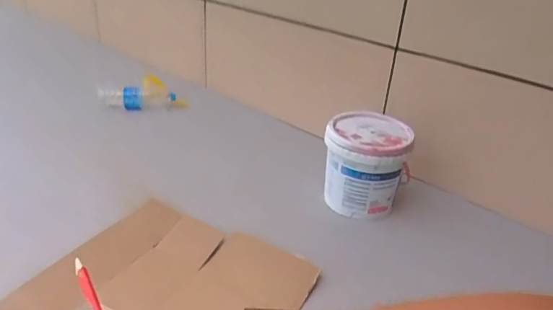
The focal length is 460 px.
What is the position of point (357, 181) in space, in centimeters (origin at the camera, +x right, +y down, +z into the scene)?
(23.4, 7.6, 132.9)

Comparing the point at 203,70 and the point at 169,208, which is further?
the point at 203,70

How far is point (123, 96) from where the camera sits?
2.011 metres

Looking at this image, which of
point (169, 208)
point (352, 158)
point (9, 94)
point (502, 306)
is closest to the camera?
point (502, 306)

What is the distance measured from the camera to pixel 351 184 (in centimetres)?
134.5

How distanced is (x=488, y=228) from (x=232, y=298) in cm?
82.7

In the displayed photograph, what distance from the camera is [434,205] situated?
1.502 metres

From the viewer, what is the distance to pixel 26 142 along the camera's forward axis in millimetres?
1722

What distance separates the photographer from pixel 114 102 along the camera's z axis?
6.688 ft

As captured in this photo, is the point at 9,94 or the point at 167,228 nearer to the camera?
the point at 167,228

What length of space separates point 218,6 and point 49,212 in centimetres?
115.4

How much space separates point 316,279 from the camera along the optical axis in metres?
1.145

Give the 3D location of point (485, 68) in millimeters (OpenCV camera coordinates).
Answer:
(643, -268, 1421)

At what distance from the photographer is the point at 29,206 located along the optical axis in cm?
150.5

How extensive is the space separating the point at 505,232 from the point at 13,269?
1541 mm

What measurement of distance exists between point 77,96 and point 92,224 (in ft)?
2.515

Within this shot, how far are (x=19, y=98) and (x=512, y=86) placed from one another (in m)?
1.861

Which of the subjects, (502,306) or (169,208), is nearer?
(502,306)

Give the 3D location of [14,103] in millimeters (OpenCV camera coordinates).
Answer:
(-1073, -211, 1888)

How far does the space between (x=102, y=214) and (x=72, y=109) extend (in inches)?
29.28

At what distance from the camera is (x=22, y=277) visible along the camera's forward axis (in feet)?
4.780

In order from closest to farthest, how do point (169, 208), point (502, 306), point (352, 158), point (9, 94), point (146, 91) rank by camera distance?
1. point (502, 306)
2. point (352, 158)
3. point (169, 208)
4. point (9, 94)
5. point (146, 91)

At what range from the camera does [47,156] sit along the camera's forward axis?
163.4 centimetres
